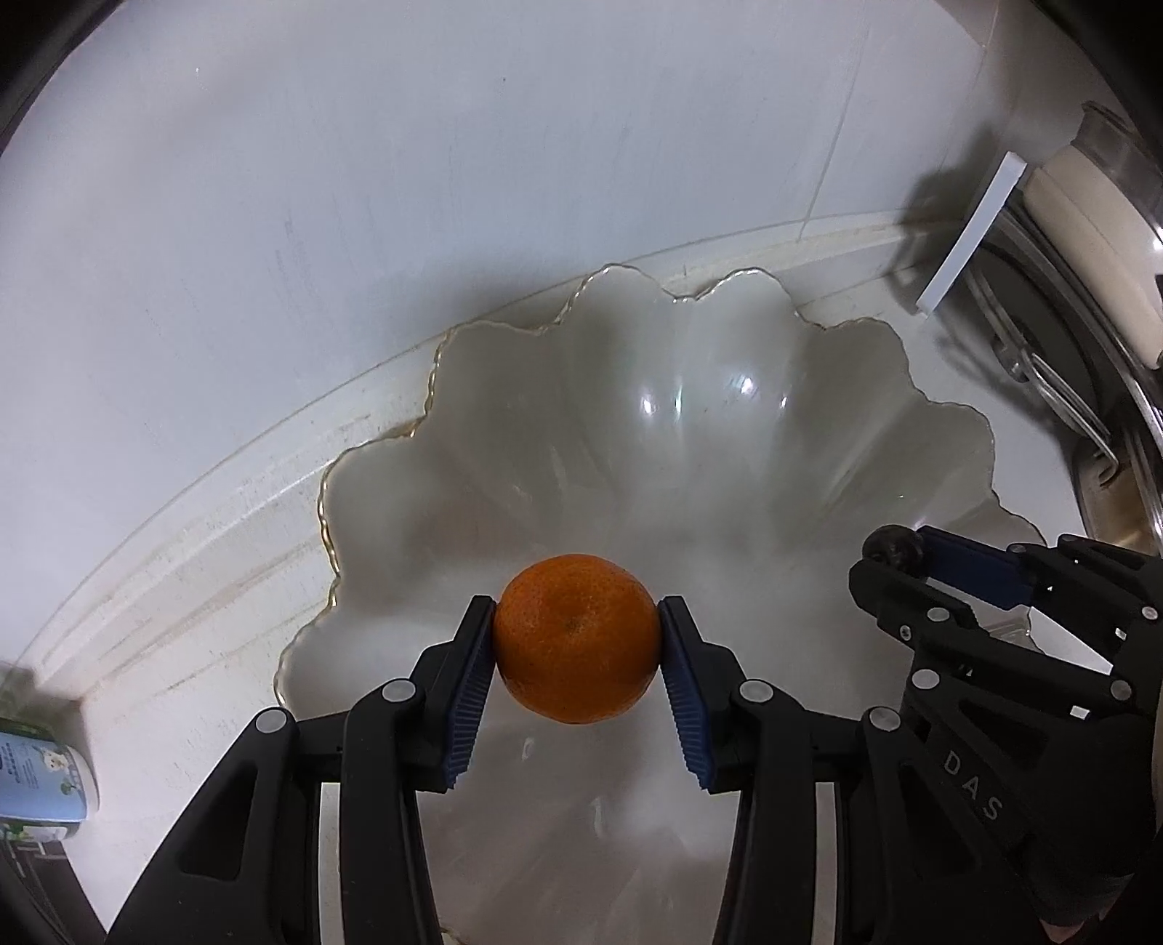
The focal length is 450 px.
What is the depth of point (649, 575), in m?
0.178
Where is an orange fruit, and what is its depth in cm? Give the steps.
Pixel: (575, 621)
Opposite edges: (496, 656), (658, 620)
Apparent size = sqrt((658 - 496)**2 + (656 - 620)**2) = 166 px
Physical size ~ 4.0 cm
Depth = focal length * physical size / apparent size = 450 * 4.0 / 166 = 10.8 cm
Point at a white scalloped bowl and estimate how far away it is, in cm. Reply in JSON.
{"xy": [717, 444], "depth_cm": 19.1}
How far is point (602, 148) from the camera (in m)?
0.118
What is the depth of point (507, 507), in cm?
16.8
